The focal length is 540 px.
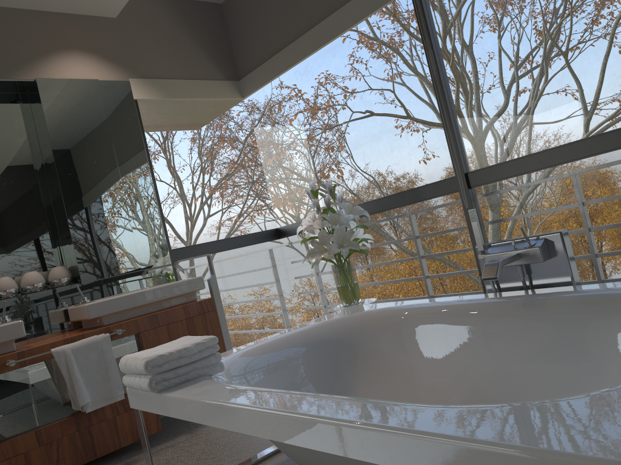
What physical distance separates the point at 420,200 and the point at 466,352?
1.28 meters

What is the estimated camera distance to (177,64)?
409cm

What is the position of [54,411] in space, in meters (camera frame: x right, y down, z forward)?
(-1.32, 0.95, 2.78)

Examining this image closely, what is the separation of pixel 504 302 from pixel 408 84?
357 centimetres

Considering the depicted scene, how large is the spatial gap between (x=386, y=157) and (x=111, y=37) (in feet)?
9.41

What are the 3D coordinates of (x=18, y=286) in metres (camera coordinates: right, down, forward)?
(-1.81, 0.37, 3.34)

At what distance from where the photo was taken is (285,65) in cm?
396

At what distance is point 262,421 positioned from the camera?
56.0 inches

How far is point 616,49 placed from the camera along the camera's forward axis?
390 centimetres

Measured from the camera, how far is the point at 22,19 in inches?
135

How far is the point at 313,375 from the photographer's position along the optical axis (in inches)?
97.5

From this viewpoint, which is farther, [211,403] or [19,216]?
[19,216]

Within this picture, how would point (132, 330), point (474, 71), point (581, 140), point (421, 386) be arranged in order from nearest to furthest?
point (421, 386)
point (581, 140)
point (132, 330)
point (474, 71)

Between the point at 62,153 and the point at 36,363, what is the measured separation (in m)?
1.35

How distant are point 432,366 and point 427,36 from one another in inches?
72.3

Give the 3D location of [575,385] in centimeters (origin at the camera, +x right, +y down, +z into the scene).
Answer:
(91, 55, 184)

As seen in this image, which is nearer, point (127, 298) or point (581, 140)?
point (581, 140)

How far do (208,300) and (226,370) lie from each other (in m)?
1.24

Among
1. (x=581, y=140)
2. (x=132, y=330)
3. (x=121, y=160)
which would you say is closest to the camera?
(x=581, y=140)

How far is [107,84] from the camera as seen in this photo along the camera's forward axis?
3.70m

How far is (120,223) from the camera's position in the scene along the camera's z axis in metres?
3.57

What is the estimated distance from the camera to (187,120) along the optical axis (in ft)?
32.7

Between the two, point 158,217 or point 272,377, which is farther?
point 158,217
